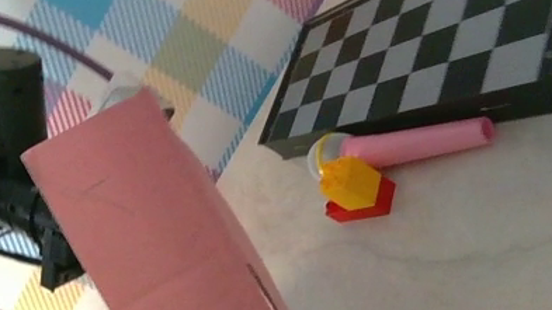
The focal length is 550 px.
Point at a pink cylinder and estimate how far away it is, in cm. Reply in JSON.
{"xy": [388, 149], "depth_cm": 48.8}
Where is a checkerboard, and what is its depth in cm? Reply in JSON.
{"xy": [460, 39], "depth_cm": 45.2}
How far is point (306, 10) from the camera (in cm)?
84.9
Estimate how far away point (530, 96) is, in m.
0.387
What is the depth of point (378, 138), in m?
0.497
